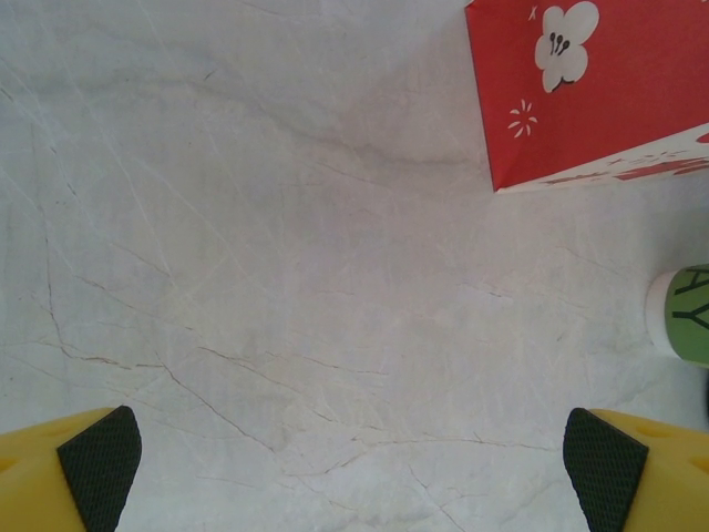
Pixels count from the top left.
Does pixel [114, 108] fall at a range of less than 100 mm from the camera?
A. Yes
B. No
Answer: B
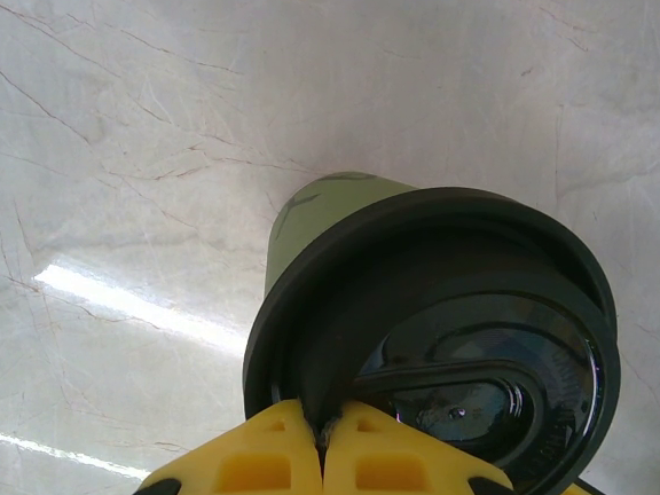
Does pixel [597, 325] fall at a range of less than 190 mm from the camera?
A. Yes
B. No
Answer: A
